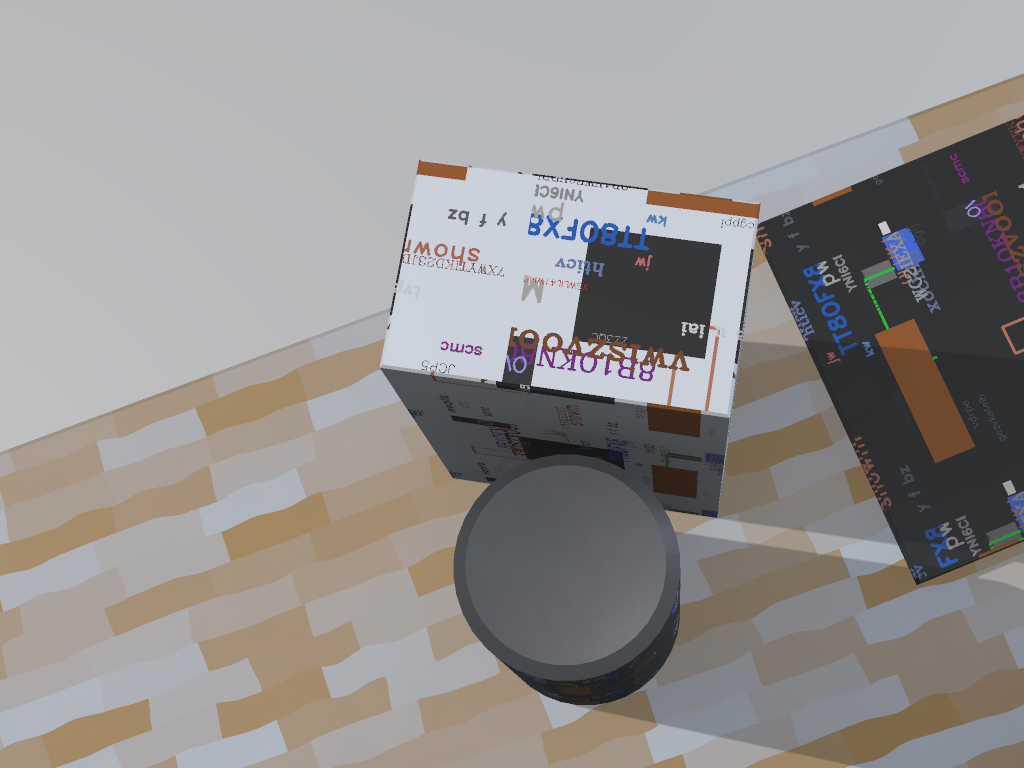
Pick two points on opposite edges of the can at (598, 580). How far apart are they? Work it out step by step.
Actual size ≈ 6.5 cm
Opposite edges: (454, 580), (679, 580)
Size in pixels = 679 - 454 = 225 px
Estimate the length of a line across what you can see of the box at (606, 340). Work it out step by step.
Actual size ≈ 9.6 cm
Opposite edges: (390, 310), (739, 360)
Size in pixels = √((739 - 390)² + (360 - 310)²) = 353 px
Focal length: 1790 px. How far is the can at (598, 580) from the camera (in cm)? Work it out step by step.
Distance from the camera = focal length · actual size / size in pixels = 1790 · 6.5 / 225 = 51.7 cm
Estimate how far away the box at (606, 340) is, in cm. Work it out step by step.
Distance from the camera = focal length · actual size / size in pixels = 1790 · 9.6 / 353 = 48.7 cm
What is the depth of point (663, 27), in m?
1.361
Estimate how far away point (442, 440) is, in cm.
57.9
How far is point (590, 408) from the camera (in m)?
0.495
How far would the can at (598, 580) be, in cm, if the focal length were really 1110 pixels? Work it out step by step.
Distance from the camera = focal length · actual size / size in pixels = 1110 · 6.5 / 225 = 32.1 cm
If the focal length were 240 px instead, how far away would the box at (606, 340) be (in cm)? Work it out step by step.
Distance from the camera = focal length · actual size / size in pixels = 240 · 9.6 / 353 = 6.5 cm
